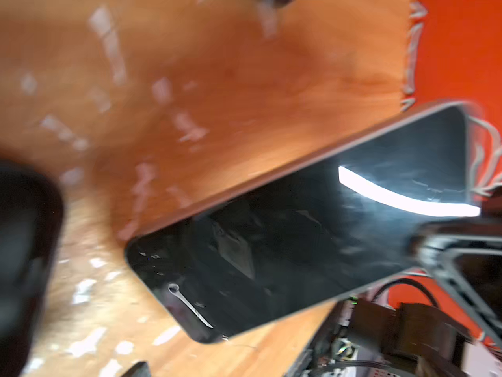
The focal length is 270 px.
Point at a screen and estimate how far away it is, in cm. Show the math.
Location: (304, 232)
Endpoints: (156, 299), (471, 164)
Apparent size = √((471 − 156)² + (299 − 164)²) = 343 px
True size ≈ 14.8 cm
Distance from the camera = focal length × true size / apparent size = 270 × 14.8 / 343 = 11.7 cm
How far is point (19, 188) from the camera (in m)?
0.085
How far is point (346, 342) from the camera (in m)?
0.406
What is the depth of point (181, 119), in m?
0.131
